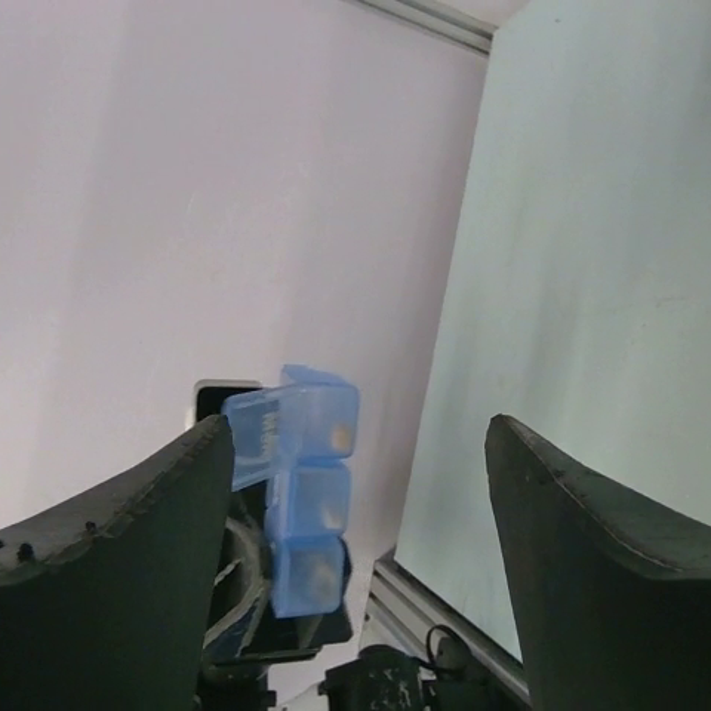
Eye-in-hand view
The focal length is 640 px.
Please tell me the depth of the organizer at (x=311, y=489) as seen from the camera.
~217 mm
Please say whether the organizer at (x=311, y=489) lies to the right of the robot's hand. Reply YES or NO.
NO
